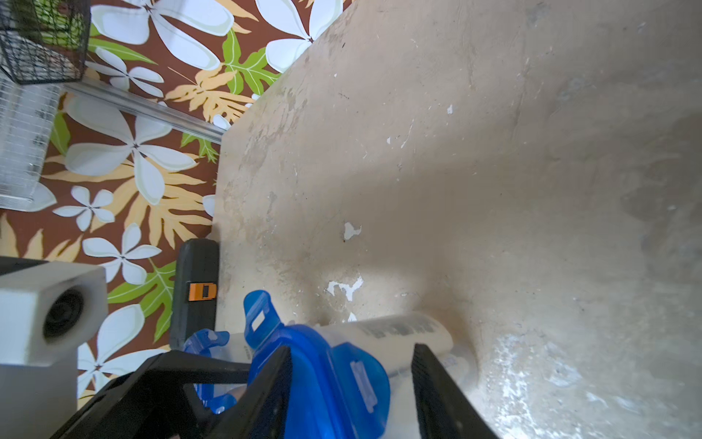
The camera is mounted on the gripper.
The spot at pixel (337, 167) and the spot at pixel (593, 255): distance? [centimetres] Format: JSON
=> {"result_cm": 27.0}
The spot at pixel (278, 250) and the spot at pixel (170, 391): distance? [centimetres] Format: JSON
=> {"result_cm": 28.4}
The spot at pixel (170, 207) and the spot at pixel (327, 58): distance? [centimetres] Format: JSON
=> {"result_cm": 59.4}
